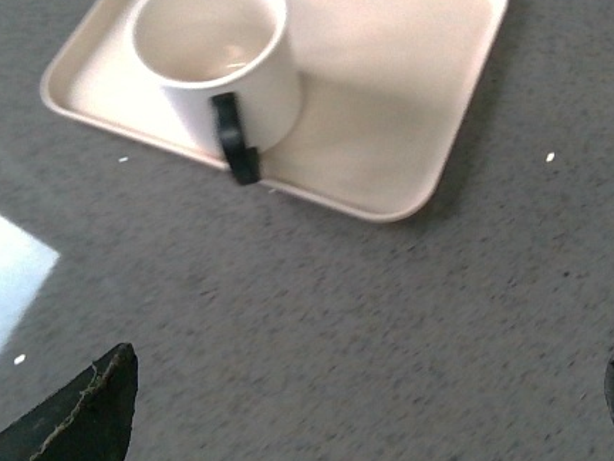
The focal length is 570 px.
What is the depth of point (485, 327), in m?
0.323
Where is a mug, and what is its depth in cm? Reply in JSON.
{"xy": [209, 26], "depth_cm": 37.1}
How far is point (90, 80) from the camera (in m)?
0.433
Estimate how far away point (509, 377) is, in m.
0.311
